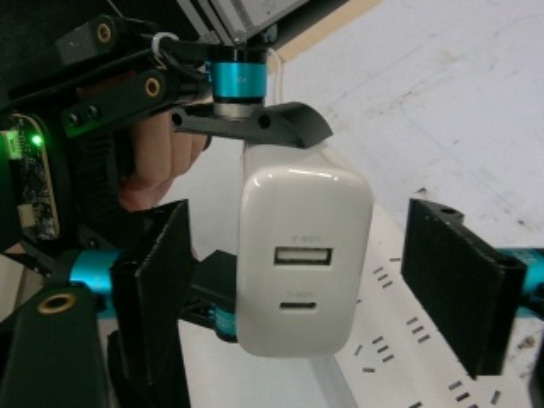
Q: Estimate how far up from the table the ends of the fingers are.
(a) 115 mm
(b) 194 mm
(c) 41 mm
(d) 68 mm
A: (b)
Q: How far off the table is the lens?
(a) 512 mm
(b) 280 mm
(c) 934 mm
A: (b)
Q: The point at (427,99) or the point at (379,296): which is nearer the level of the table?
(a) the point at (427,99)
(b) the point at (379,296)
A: (a)
